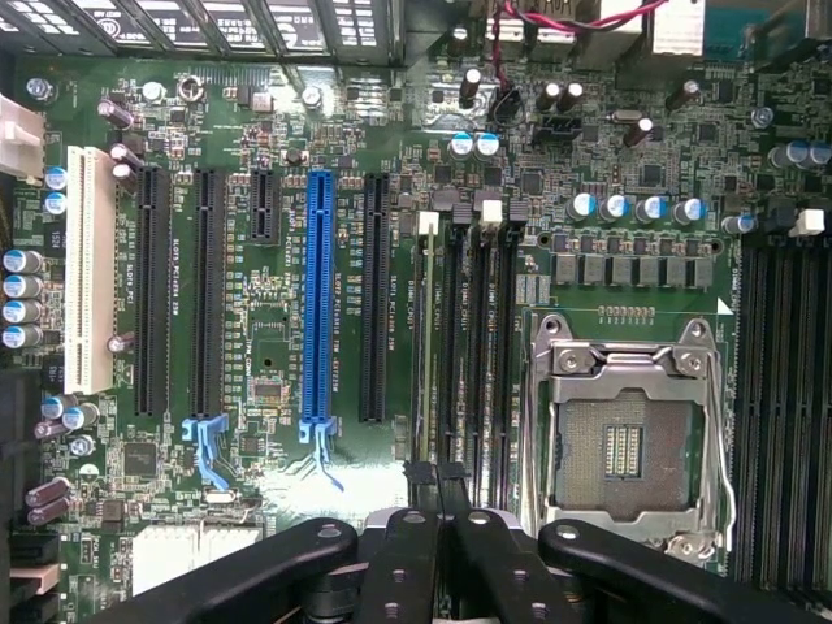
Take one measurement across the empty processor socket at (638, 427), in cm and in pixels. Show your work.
Actual size: about 7.0 cm
Endpoints: (540, 426), (721, 429)
Size in the image = sqrt((721 - 540)^2 + (429 - 426)^2) = 181 px
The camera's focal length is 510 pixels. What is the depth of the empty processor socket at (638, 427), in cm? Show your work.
Depth = focal length * actual size / size in the image = 510 * 7.0 / 181 = 19.7 cm
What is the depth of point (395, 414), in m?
0.193
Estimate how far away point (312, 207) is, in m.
0.182
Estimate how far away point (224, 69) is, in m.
0.189
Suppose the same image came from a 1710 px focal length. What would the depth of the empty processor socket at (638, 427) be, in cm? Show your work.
Depth = focal length * actual size / size in the image = 1710 * 7.0 / 181 = 66.1 cm
